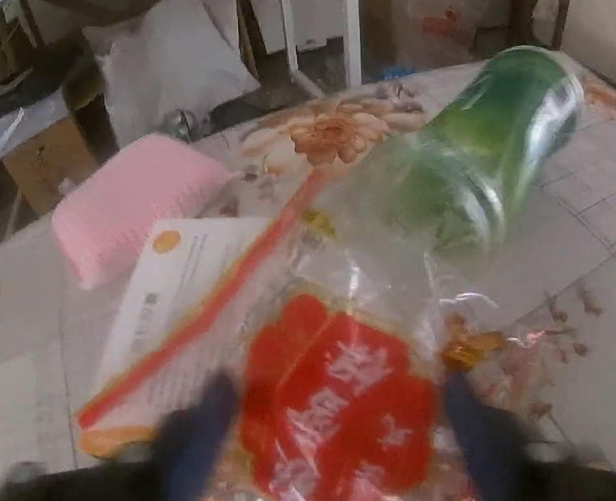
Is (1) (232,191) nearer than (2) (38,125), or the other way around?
(1) (232,191)

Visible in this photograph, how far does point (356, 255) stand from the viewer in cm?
11.4

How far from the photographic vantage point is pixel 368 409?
9.6cm

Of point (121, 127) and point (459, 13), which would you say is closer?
point (121, 127)

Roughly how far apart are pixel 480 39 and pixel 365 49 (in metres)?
0.530

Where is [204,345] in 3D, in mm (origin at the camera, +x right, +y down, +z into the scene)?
(-38, 34, 139)

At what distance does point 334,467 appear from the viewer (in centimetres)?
9.2

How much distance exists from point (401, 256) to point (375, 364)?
0.110 ft

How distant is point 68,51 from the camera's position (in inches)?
34.42

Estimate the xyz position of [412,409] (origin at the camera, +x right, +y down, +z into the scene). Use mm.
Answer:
(27, 41, 96)

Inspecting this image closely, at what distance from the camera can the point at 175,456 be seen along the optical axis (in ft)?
0.246

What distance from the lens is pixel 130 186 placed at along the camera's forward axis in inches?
8.46

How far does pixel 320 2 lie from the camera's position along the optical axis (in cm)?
143.0

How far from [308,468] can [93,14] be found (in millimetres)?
1784

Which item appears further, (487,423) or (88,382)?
(88,382)

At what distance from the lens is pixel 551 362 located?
0.143 metres

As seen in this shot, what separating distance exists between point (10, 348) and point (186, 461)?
0.183 metres

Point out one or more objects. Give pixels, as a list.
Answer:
- green-labelled clear plastic bottle (476, 155)
